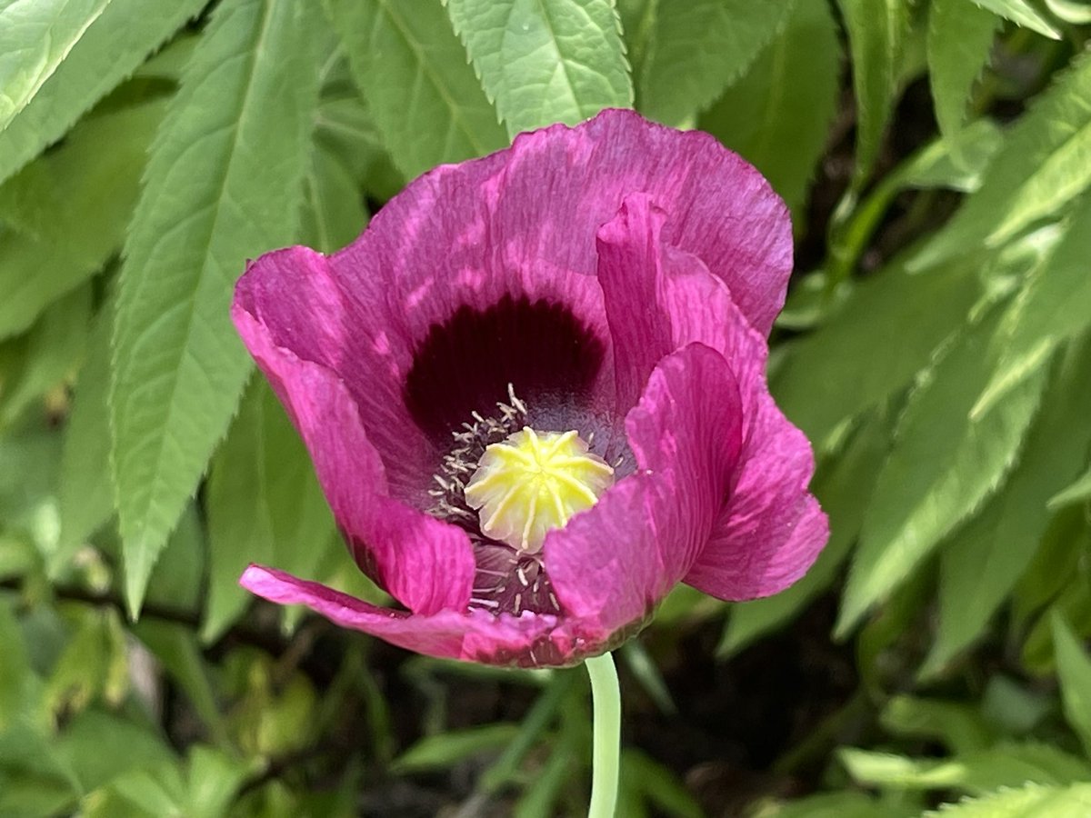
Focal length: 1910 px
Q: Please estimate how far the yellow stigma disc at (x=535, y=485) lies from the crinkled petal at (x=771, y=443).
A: About 0.042 metres apart.
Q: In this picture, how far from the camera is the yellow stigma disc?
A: Roughly 0.252 metres from the viewpoint.
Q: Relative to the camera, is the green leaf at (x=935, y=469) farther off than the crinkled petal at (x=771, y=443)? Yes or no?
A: yes
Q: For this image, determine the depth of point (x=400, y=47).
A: Around 0.288 metres.
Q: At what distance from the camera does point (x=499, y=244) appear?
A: The camera is 0.248 metres from point (x=499, y=244).
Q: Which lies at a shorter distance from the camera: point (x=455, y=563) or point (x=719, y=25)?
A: Point (x=455, y=563) is closest.
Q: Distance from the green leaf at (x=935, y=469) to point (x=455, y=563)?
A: It comes to 0.130 metres.
